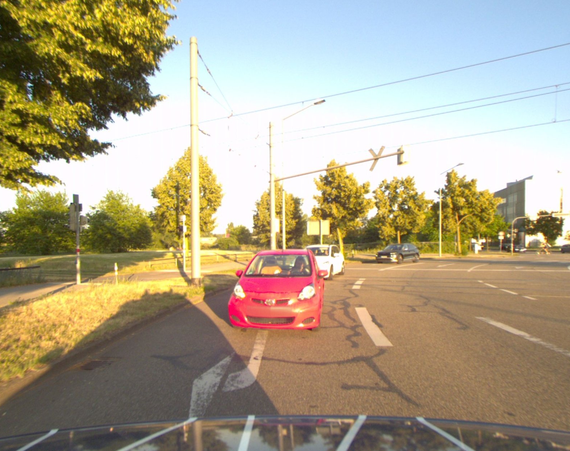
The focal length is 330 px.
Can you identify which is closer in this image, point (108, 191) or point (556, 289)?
point (556, 289)

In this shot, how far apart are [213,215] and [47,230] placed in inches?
1248

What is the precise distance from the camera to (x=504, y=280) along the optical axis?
14004 mm

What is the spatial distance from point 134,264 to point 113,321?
20.5 metres

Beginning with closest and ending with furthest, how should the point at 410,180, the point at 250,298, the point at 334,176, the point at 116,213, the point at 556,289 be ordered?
the point at 250,298 < the point at 556,289 < the point at 334,176 < the point at 410,180 < the point at 116,213

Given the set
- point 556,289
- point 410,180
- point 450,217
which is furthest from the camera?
point 450,217

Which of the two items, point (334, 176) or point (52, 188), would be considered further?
point (334, 176)

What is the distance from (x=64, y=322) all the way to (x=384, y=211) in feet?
112

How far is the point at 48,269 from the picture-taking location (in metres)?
23.3

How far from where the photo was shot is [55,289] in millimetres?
12142

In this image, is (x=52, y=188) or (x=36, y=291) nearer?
(x=52, y=188)

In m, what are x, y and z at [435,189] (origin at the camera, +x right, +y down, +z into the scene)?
(19.07, -4.46, 44.97)

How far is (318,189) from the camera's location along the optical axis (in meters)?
30.8

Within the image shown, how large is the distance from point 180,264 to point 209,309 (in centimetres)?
1761

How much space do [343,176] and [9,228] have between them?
45830mm

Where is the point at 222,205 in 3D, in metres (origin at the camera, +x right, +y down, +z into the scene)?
(-5.30, -1.65, 27.30)

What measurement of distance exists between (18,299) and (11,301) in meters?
0.36

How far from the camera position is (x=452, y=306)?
875 centimetres

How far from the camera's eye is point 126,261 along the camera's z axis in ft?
88.8

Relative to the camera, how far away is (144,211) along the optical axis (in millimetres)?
49131

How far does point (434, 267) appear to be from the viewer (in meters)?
22.5

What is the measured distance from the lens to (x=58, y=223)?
4361 cm

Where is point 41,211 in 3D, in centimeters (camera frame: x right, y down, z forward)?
(-3284, -197, 4131)
